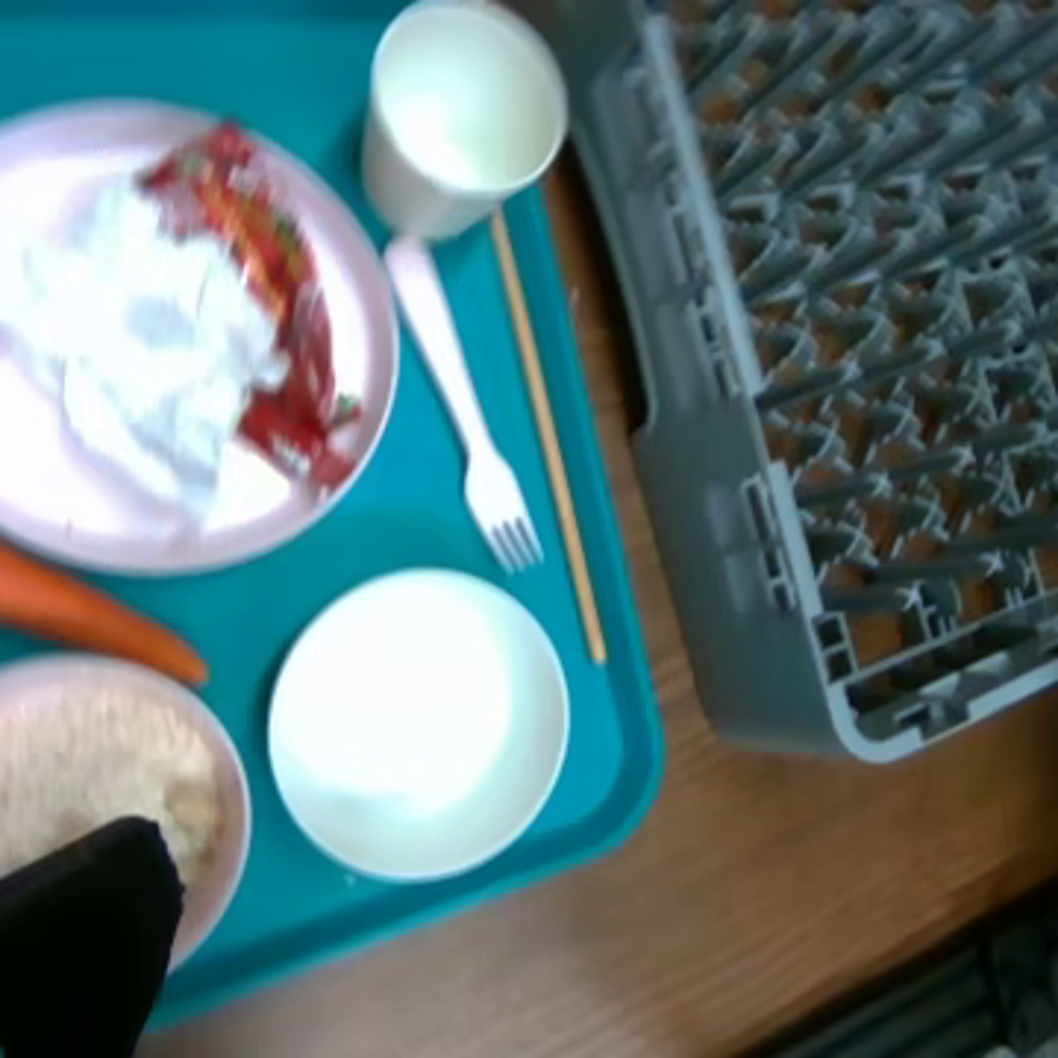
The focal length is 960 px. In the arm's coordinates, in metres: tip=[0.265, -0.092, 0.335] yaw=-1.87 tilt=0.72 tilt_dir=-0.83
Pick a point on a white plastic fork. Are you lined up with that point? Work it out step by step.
White plastic fork: pixel (495, 501)
Spot straight below the gripper: (297, 721)
Offset right in the picture ≈ 0.083 m
Offset up in the picture ≈ 0.099 m
Picture right, in the arm's axes = (cos(yaw), sin(yaw)) = (cos(-1.87), sin(-1.87)) = (-0.295, -0.956)
Picture up, in the arm's axes = (-sin(yaw), cos(yaw)) = (0.956, -0.295)
Move = offset right · picture right + offset up · picture up = 0.083 · (-0.295, -0.956) + 0.099 · (0.956, -0.295) = (0.070, -0.109) m
Goal = tip + move = (0.265, -0.092) + (0.070, -0.109) = (0.335, -0.201) m
Distance to move = √(0.070² + (-0.109)²) = 0.130 m
Lined up (within 0.02 m)? 0.130 ≥ 0.02, so no
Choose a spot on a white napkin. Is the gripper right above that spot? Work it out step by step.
White napkin: pixel (124, 307)
Spot straight below the gripper: (297, 721)
Offset right in the picture ≈ -0.073 m
Offset up in the picture ≈ 0.150 m
Picture right, in the arm's axes = (cos(yaw), sin(yaw)) = (cos(-1.87), sin(-1.87)) = (-0.295, -0.956)
Picture up, in the arm's axes = (-sin(yaw), cos(yaw)) = (0.956, -0.295)
Move = offset right · picture right + offset up · picture up = -0.073 · (-0.295, -0.956) + 0.150 · (0.956, -0.295) = (0.165, 0.026) m
Goal = tip + move = (0.265, -0.092) + (0.165, 0.026) = (0.430, -0.066) m
Distance to move = √(0.165² + 0.026²) = 0.167 m
Lined up (within 0.02 m)? 0.167 ≥ 0.02, so no
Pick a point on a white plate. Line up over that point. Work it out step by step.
White plate: pixel (418, 700)
Spot straight below the gripper: (297, 721)
Offset right in the picture ≈ 0.053 m
Offset up in the picture ≈ 0.008 m
Picture right, in the arm's axes = (cos(yaw), sin(yaw)) = (cos(-1.87), sin(-1.87)) = (-0.295, -0.956)
Picture up, in the arm's axes = (-sin(yaw), cos(yaw)) = (0.956, -0.295)
Move = offset right · picture right + offset up · picture up = 0.053 · (-0.295, -0.956) + 0.008 · (0.956, -0.295) = (-0.008, -0.053) m
Goal = tip + move = (0.265, -0.092) + (-0.008, -0.053) = (0.257, -0.145) m
Distance to move = √((-0.008)² + (-0.053)²) = 0.054 m
Already lined up (within 0.02 m)? 0.054 ≥ 0.02, so no
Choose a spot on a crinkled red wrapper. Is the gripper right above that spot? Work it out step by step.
Crinkled red wrapper: pixel (207, 186)
Spot straight below the gripper: (297, 721)
Offset right in the picture ≈ -0.048 m
Offset up in the picture ≈ 0.198 m
Picture right, in the arm's axes = (cos(yaw), sin(yaw)) = (cos(-1.87), sin(-1.87)) = (-0.295, -0.956)
Picture up, in the arm's axes = (-sin(yaw), cos(yaw)) = (0.956, -0.295)
Move = offset right · picture right + offset up · picture up = -0.048 · (-0.295, -0.956) + 0.198 · (0.956, -0.295) = (0.203, -0.013) m
Goal = tip + move = (0.265, -0.092) + (0.203, -0.013) = (0.468, -0.105) m
Distance to move = √(0.203² + (-0.013)²) = 0.203 m
Lined up (within 0.02 m)? 0.203 ≥ 0.02, so no
